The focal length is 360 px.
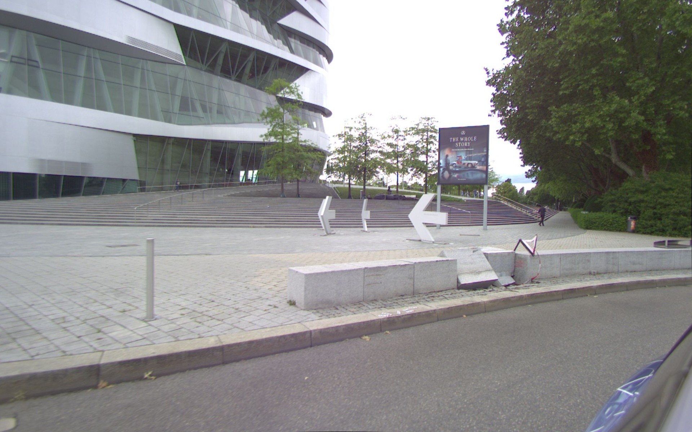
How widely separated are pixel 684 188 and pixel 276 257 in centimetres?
2534

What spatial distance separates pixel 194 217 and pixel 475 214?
25025 millimetres

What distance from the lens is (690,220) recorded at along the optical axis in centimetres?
1979

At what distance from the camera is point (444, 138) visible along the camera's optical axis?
23.3 meters

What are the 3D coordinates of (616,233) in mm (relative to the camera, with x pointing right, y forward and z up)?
(15475, 20127, -1140)

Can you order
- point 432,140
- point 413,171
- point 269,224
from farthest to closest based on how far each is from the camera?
point 413,171 → point 432,140 → point 269,224

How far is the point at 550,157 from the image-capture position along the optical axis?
38.6 meters

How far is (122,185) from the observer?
45.9 meters

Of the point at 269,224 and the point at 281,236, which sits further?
the point at 269,224

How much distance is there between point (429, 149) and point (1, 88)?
149ft

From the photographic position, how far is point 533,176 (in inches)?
1837

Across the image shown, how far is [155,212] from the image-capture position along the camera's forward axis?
26.3 m

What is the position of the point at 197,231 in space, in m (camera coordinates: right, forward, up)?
(-7.07, 17.57, -0.92)

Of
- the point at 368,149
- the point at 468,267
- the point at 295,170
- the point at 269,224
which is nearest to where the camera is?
the point at 468,267

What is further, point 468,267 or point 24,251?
point 24,251

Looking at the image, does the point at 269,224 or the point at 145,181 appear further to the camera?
the point at 145,181

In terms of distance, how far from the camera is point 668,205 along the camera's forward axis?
72.0ft

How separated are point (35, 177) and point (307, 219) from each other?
33.9 m

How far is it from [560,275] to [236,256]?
7311 millimetres

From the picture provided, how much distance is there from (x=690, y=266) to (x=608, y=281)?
3.93m

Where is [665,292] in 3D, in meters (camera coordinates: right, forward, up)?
(6.36, 7.03, -1.53)

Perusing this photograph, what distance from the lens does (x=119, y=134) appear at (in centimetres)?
4504

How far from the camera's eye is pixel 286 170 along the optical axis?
3765cm
